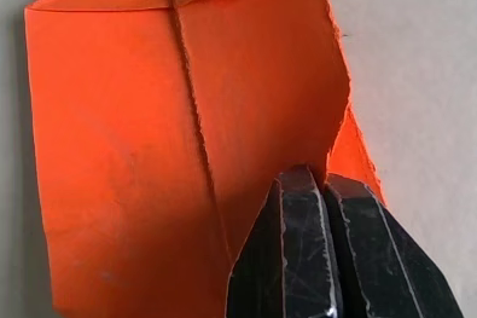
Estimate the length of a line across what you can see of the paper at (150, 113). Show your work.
True size ≈ 7.3 cm
Edges: (35, 144), (343, 63)
Size in the image = √((343 - 35)² + (144 - 63)²) = 318 px
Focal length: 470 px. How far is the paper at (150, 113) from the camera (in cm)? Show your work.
Depth = focal length · true size / size in the image = 470 · 7.3 / 318 = 10.8 cm
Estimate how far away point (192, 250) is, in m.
0.100
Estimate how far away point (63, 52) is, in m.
0.114
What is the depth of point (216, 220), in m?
0.104
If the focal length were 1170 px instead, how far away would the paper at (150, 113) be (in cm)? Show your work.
Depth = focal length · true size / size in the image = 1170 · 7.3 / 318 = 26.9 cm
